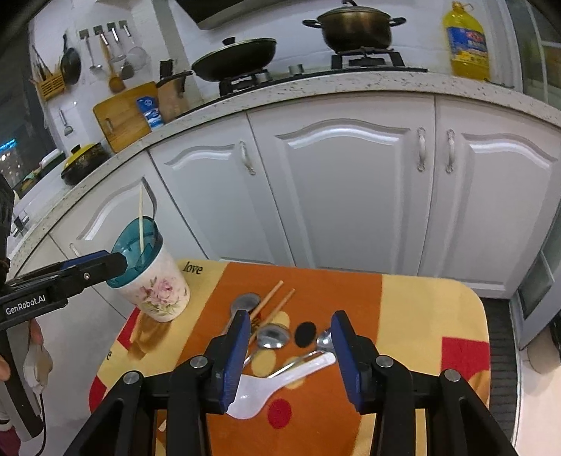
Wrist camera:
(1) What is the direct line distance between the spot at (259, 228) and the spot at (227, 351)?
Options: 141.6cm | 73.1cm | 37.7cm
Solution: 73.1cm
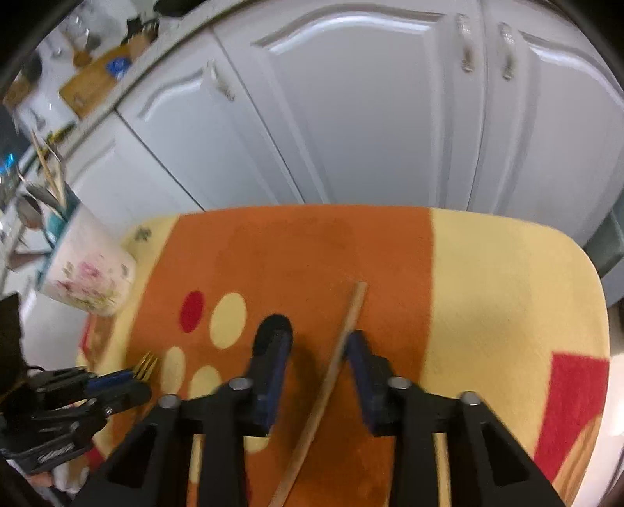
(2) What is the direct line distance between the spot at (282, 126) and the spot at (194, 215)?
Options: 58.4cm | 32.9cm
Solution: 32.9cm
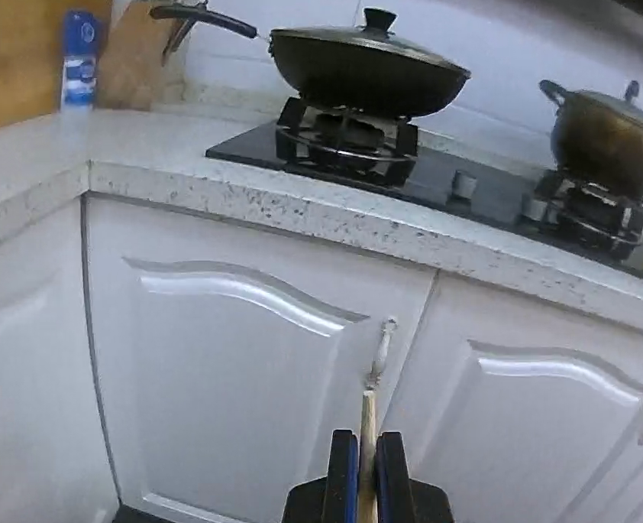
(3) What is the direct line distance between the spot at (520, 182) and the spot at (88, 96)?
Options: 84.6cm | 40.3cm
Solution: 84.6cm
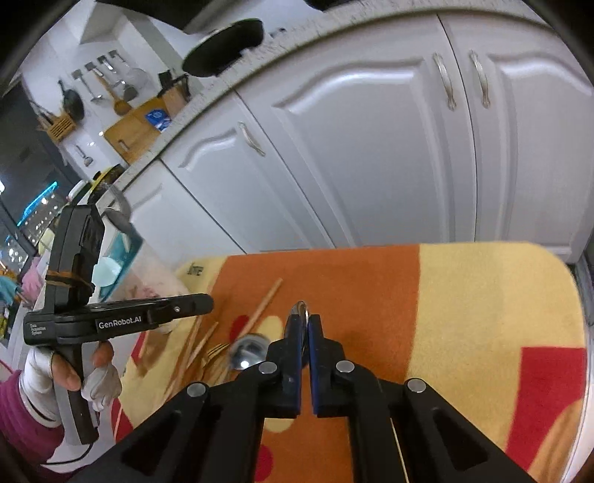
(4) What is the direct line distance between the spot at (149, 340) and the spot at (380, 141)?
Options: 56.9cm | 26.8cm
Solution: 56.9cm
